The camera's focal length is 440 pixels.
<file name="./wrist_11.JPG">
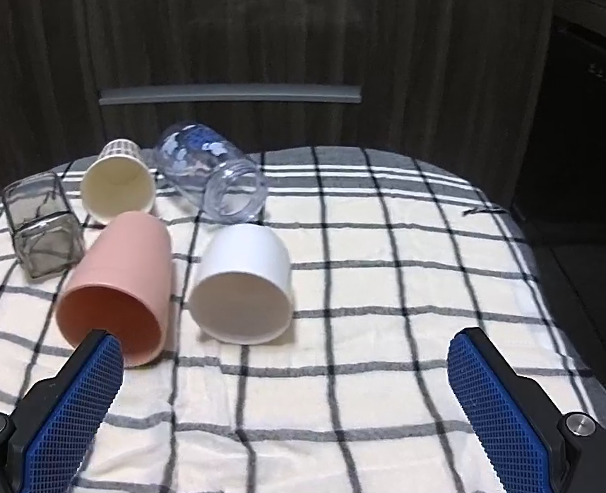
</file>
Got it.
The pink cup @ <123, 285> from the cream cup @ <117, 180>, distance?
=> 173 mm
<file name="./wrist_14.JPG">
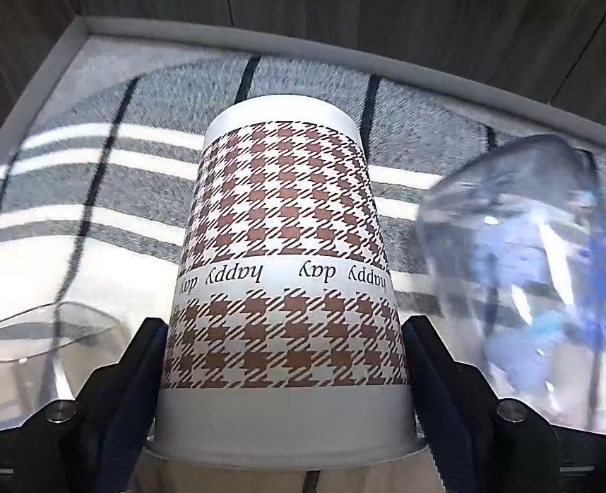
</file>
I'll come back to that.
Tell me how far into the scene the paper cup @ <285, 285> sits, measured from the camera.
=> 90 mm
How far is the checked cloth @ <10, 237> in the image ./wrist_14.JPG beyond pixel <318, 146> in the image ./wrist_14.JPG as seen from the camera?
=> 72 mm
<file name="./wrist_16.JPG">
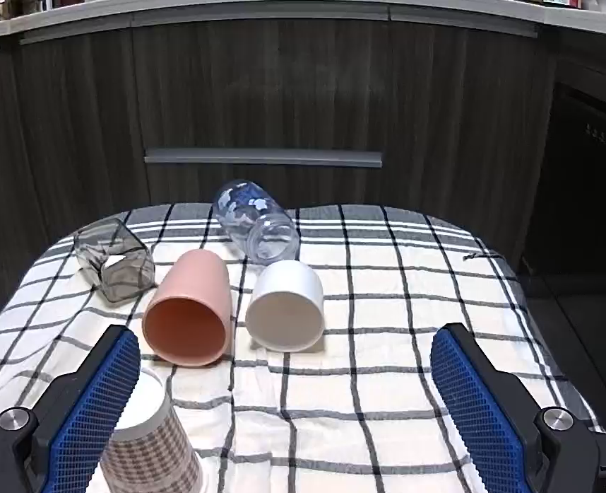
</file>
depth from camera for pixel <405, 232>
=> 565 mm
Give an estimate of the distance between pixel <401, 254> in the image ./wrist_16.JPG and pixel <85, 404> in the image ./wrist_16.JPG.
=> 471 mm
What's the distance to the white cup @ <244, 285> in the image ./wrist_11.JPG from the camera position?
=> 264 mm
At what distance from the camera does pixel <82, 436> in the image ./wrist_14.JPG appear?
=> 68 mm
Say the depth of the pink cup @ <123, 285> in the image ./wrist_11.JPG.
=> 237 mm
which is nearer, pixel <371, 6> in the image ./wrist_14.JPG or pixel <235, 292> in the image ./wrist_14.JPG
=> Pixel <235, 292> in the image ./wrist_14.JPG
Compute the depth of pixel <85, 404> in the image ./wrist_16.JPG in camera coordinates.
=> 79 mm
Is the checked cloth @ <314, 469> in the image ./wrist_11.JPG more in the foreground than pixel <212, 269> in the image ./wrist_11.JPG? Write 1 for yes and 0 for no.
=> 1
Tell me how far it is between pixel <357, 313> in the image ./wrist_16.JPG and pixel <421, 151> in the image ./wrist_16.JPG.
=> 654 mm
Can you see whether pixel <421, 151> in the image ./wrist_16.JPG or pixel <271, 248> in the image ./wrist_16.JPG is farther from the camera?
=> Pixel <421, 151> in the image ./wrist_16.JPG
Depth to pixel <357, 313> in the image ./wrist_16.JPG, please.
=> 428 mm
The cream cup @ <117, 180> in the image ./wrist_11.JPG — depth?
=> 372 mm
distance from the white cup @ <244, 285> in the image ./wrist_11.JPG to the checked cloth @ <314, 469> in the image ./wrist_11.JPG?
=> 118 mm
